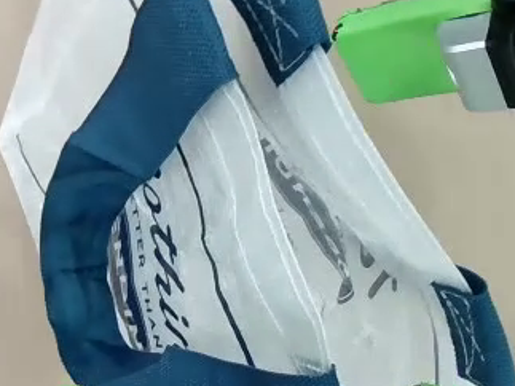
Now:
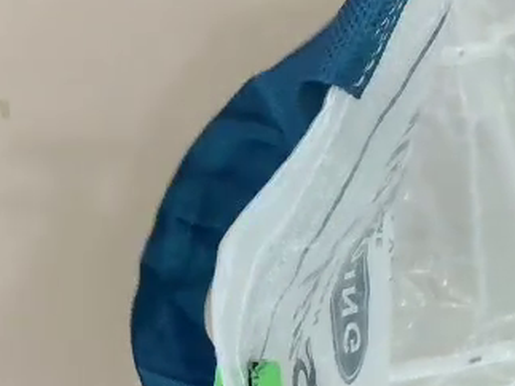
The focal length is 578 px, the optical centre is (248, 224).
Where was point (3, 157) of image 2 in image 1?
out of view
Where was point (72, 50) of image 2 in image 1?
out of view
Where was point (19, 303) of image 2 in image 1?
out of view
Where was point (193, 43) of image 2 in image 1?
out of view
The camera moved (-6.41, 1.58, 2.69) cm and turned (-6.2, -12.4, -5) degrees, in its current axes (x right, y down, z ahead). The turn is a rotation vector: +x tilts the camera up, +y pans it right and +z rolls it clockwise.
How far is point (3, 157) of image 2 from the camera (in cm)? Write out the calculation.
Match in image 1: out of view, so can't triangulate
Estimated depth ≈ 36.4 cm
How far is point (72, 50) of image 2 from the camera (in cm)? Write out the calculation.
Match in image 1: out of view, so can't triangulate
Estimated depth ≈ 36.4 cm
